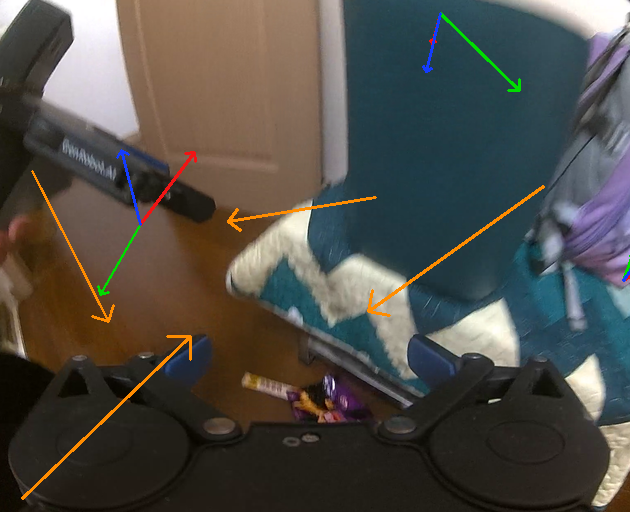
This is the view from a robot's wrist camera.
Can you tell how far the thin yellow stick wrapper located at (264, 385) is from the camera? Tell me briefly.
Estimated at 62.7 cm.
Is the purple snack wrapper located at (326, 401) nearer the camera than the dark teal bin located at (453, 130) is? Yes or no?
no
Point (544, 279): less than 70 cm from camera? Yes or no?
yes
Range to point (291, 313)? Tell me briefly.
Looks like 49.7 cm.
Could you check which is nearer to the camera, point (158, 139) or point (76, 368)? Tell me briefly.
point (76, 368)
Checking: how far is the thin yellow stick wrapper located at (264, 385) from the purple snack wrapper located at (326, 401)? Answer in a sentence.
That's roughly 14.4 cm.
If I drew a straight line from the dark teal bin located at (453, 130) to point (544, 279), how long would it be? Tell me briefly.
Around 26.2 cm.
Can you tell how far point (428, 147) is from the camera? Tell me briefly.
Approximately 21.8 cm.
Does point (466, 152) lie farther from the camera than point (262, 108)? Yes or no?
no
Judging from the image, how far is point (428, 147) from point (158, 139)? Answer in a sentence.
It's about 113.1 cm.
